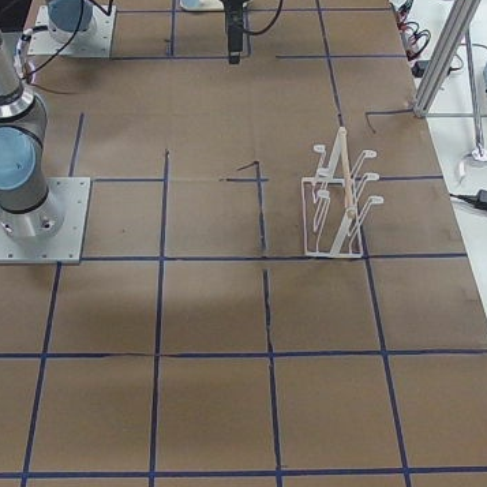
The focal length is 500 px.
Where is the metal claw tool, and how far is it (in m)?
(479, 154), 1.409 m
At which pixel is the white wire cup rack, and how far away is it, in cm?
(333, 213), 123.4 cm
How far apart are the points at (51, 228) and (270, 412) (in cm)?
65.5
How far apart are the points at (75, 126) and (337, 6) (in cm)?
96.7
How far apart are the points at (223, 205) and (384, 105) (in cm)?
58.2
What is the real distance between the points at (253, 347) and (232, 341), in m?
0.045
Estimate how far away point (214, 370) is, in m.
1.048
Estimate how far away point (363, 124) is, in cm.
139.5
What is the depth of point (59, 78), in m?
1.473
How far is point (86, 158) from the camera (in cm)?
134.0
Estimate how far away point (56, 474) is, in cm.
94.8
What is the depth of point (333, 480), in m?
0.936
